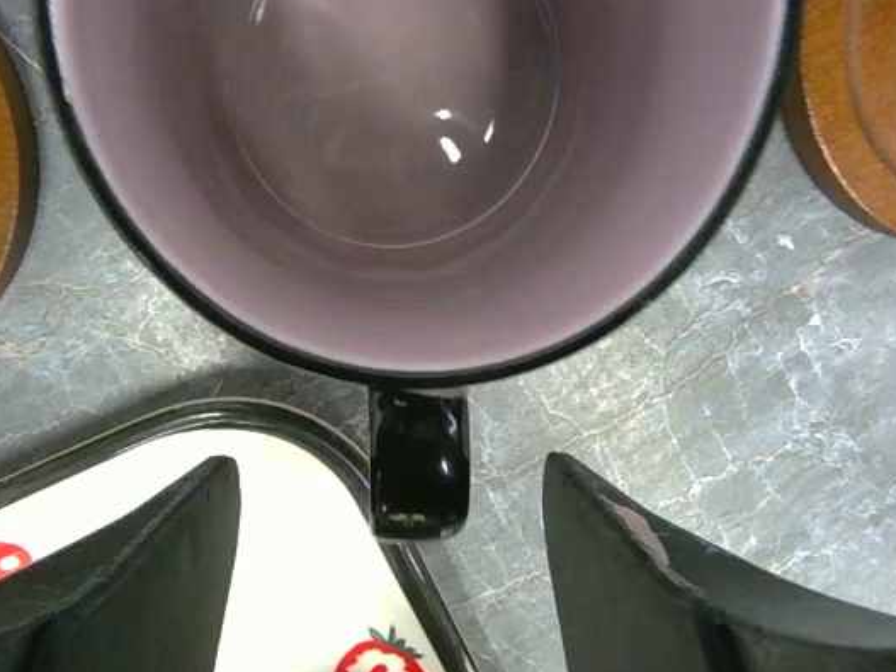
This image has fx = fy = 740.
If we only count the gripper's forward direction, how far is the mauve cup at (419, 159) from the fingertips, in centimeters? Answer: 6.9
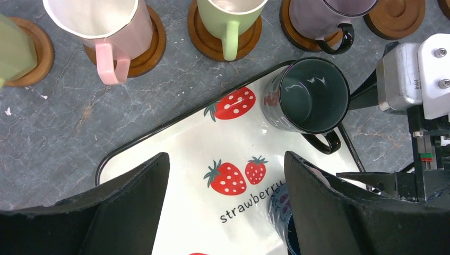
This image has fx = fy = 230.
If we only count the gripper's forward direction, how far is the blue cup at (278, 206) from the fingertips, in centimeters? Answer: 3.1
